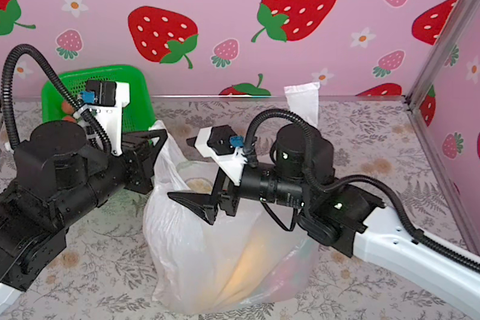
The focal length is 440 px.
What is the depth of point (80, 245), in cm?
96.1
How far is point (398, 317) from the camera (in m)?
0.859
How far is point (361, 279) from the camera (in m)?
0.914
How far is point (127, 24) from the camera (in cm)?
109.8
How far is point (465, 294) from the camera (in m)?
0.464
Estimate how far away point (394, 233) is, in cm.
51.8
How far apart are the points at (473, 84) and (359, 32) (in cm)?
28.6
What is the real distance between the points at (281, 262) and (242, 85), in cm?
58.1
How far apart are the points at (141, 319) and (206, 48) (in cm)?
67.9
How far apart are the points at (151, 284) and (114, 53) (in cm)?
60.2
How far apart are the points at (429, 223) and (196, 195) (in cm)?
66.6
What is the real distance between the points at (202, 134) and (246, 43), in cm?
62.2
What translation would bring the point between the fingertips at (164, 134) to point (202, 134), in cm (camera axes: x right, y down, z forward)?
5.3, 0.1, -4.2
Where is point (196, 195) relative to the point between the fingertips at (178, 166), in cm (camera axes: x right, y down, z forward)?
2.6, 3.7, -6.6
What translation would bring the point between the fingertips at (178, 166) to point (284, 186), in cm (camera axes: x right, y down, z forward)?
14.6, 2.3, -8.2
